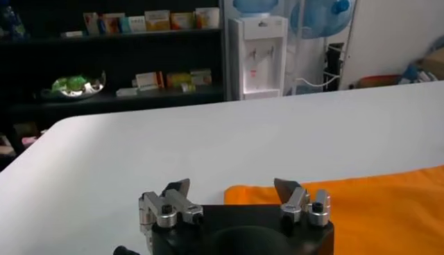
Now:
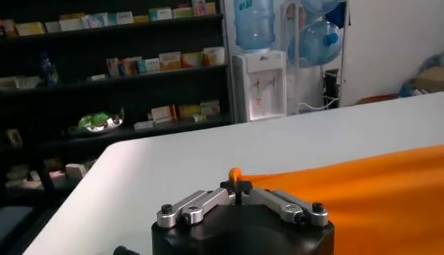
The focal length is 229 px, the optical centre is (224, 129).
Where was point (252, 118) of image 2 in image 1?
[245, 91]
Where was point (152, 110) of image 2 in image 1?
[137, 76]
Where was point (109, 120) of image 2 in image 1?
[88, 84]
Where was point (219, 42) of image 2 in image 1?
[214, 2]
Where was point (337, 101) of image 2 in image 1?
[338, 79]
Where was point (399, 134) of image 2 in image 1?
[429, 132]
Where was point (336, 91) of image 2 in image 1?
[338, 68]
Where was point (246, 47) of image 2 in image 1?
[244, 10]
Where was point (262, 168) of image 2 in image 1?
[247, 171]
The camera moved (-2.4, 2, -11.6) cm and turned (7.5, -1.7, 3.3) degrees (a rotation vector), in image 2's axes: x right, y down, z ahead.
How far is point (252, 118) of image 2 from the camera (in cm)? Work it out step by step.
Match in image 1: (245, 91)
Lens distortion: small
Corrected for the turn = (245, 91) rotated by (-7.5, 1.7, -3.3) degrees = (250, 120)
Disparity in x = 250 - 252 = -2 px, too small to triangulate
Estimated depth ≈ 161.5 cm
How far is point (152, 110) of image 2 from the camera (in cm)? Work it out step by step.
Match in image 1: (137, 76)
Lens distortion: small
Corrected for the turn = (137, 76) rotated by (-7.5, 1.7, -3.3) degrees = (144, 112)
Disparity in x = 144 - 152 = -8 px, too small to triangulate
Estimated depth ≈ 174.3 cm
